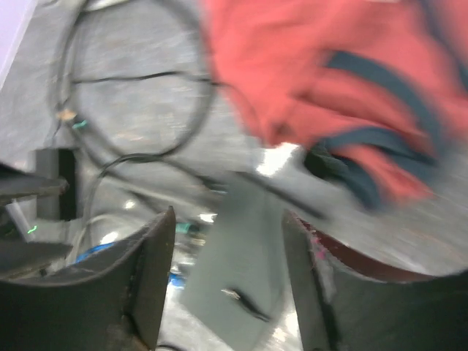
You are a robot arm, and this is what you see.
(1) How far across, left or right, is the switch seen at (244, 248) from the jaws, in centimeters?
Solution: The left/right gap between the gripper fingers and the switch seen at (244, 248) measures 1.4 cm right.
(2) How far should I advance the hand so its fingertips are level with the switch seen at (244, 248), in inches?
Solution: The along-axis distance from the fingertips to the switch seen at (244, 248) works out to 1.7 in.
